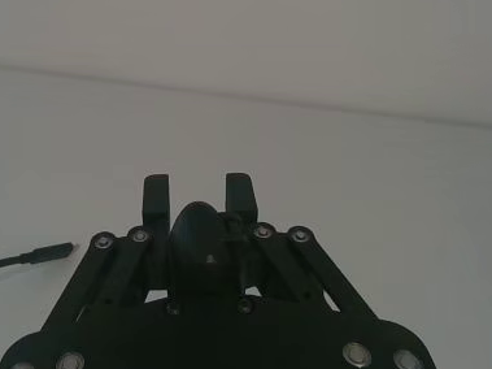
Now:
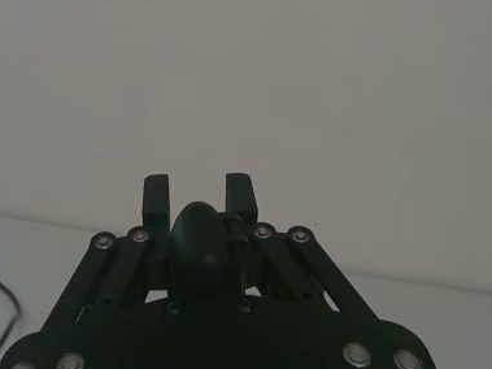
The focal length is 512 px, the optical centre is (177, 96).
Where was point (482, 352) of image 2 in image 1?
[388, 159]
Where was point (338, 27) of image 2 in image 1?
out of view
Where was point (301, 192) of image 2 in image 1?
[229, 19]
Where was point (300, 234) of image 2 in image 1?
on the gripper
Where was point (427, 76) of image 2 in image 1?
out of view
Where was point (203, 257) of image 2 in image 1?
on the gripper
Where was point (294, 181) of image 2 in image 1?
[222, 7]
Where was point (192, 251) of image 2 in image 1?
on the gripper
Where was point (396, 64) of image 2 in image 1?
out of view
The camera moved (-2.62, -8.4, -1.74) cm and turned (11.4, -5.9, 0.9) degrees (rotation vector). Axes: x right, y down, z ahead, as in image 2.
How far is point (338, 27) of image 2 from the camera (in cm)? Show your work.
Match in image 1: out of view, so can't triangulate
Depth by eye ~ 51.6 cm
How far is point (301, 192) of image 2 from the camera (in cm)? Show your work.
Match in image 1: (229, 19)
Lens distortion: small
Without the rotation = (229, 19) rotated by (-11.4, 5.9, -0.9) degrees = (282, 120)
Parallax in y = 120 - 192 = -72 px
Pixels from centre = 120 - 96 = 24 px
Depth = (focal length * move down - pixels from centre * move ahead) / parallax = (512 * (-8.4) - 24 * (-1.74)) / (-72) = (-4300.8 - (-41.76)) / (-72) = -4259.04 / (-72) = 59.2 cm
